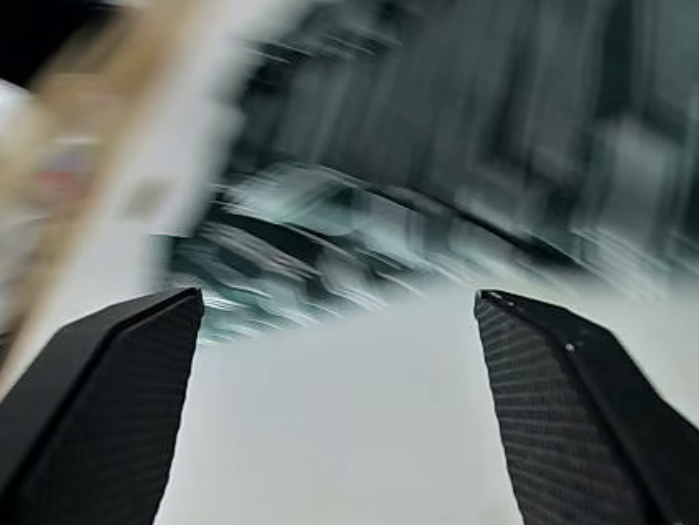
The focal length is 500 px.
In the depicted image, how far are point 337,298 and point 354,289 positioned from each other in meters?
0.01

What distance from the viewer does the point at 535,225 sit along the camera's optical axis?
6.52 inches

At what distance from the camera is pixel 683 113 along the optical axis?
15.1 centimetres

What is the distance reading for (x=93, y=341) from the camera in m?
0.07

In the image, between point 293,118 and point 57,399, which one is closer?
point 57,399

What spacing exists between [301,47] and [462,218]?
24.5 centimetres

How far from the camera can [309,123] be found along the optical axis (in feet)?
1.01

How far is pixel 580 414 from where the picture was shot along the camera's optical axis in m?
0.06

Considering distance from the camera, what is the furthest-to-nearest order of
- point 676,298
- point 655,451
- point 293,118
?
point 293,118
point 676,298
point 655,451

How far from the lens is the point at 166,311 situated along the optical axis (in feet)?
0.27

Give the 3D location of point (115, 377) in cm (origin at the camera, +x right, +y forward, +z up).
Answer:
(-3.1, 6.7, -1.5)

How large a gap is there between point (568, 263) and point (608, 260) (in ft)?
0.04

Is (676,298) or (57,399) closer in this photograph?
(57,399)

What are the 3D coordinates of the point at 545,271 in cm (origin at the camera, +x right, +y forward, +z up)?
(6.2, 15.7, -0.3)

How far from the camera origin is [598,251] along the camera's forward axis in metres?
0.15

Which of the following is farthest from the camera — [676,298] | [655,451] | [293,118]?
[293,118]

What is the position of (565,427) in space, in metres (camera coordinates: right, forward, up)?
(0.028, 0.064, -0.021)

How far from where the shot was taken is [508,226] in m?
0.17

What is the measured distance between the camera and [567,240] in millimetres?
155

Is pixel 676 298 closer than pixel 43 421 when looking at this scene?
No

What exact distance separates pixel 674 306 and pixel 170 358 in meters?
0.12

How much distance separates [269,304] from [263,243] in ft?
0.12
